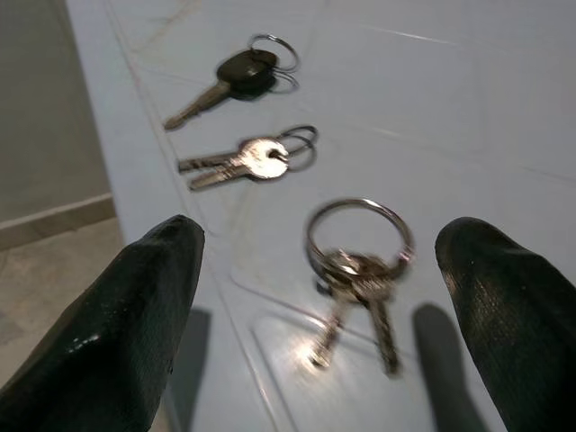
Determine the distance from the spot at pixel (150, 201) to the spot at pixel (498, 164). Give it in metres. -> 0.160m
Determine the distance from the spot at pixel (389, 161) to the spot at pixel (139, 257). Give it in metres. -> 0.130m
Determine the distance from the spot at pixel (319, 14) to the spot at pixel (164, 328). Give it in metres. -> 0.262m
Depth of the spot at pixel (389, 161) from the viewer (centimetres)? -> 17.1cm
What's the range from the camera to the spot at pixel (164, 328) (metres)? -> 0.074m
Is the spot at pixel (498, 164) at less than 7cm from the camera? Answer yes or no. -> no
